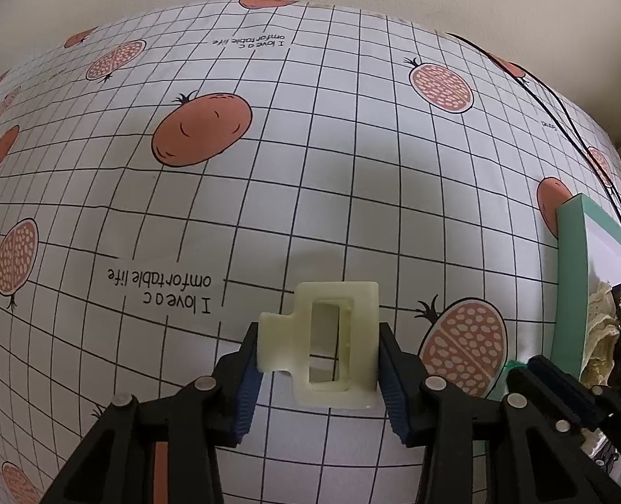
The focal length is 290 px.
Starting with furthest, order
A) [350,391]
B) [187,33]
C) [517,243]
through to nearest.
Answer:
1. [187,33]
2. [517,243]
3. [350,391]

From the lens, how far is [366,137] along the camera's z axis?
6.77 inches

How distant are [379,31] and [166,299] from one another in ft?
0.980

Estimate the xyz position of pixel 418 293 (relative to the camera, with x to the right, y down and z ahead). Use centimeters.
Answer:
(5.8, 2.2, 14.5)

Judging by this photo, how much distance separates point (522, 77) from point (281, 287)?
1.215 ft

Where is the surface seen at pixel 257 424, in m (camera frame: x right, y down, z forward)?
(-0.026, 0.085, 0.120)

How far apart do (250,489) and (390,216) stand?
171 mm

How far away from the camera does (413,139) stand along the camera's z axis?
175 mm

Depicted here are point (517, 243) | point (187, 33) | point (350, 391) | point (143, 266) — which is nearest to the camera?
point (350, 391)

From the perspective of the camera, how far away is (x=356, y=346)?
0.102m

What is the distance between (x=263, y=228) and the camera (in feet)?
0.490

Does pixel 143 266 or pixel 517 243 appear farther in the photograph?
pixel 517 243

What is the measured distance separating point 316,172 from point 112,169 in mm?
139

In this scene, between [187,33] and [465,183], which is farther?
[187,33]

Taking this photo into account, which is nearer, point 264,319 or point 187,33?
point 264,319

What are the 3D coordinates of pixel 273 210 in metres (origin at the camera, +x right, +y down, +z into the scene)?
(-0.020, -0.022, 0.153)

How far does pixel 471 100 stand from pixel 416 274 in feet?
0.581

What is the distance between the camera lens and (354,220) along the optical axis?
6.07 inches

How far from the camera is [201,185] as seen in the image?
0.507ft

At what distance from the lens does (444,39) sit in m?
0.226

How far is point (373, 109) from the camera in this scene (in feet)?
0.592

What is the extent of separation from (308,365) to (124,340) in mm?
103

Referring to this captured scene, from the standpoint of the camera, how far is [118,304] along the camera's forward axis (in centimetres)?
13.1
